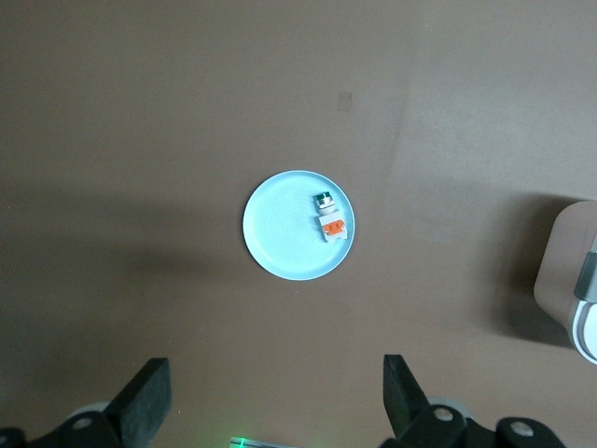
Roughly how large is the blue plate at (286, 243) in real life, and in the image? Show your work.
Real size ≈ 18.4 cm
Edge pixels: (243, 225), (354, 225)
Size in the image = 354 − 243 = 111 px
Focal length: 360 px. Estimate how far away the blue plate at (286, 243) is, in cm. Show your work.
Distance = focal length × real size / size in the image = 360 × 18.4 / 111 = 59.7 cm
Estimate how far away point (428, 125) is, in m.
0.577
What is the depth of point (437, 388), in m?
0.657
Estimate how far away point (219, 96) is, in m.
0.579
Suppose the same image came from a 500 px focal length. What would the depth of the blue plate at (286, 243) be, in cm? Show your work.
Distance = focal length × real size / size in the image = 500 × 18.4 / 111 = 82.9 cm
